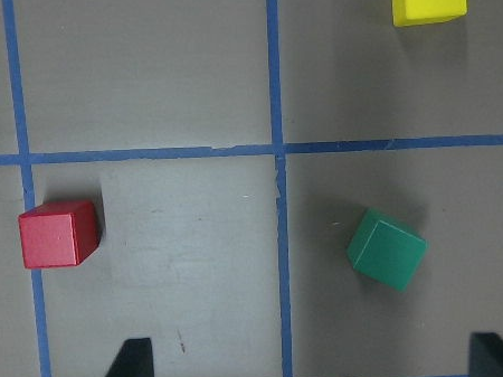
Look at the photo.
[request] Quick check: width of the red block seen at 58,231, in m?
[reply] 0.064 m
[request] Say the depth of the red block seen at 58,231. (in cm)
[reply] 44.0 cm
